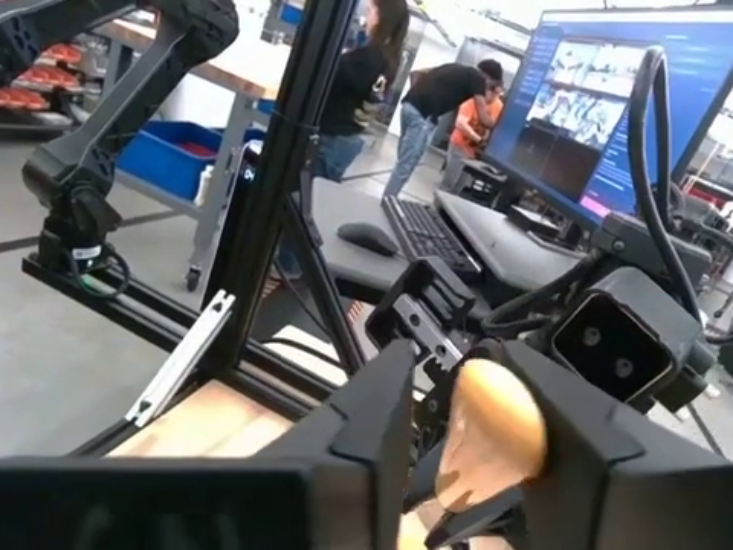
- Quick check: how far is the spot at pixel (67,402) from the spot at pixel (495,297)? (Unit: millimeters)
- About 1356 mm apart.
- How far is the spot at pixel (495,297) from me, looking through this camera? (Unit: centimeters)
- About 91.0 cm from the camera.
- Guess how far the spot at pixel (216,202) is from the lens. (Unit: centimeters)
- Around 228.4 cm.
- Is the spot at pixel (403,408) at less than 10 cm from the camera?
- yes
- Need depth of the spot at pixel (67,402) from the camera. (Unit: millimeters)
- Roughly 1561 mm from the viewpoint.
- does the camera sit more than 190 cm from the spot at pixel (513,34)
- yes
